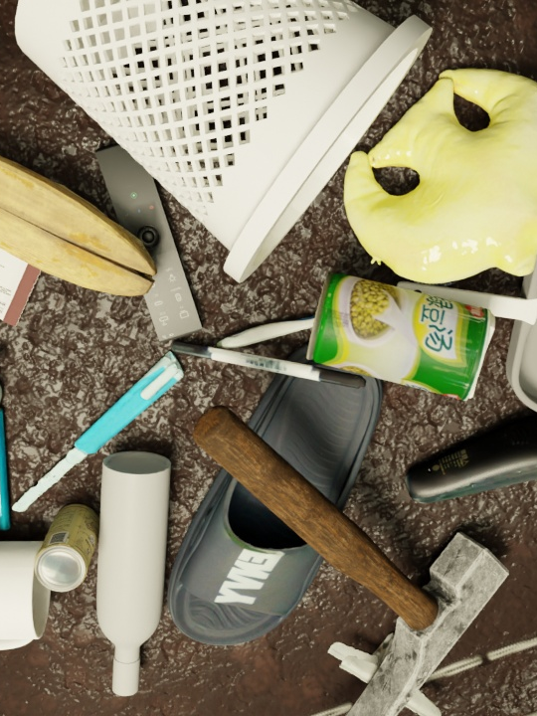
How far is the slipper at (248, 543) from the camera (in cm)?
69.7
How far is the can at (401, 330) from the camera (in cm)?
64.7
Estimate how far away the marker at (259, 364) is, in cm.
67.9
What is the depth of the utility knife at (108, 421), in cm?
70.9
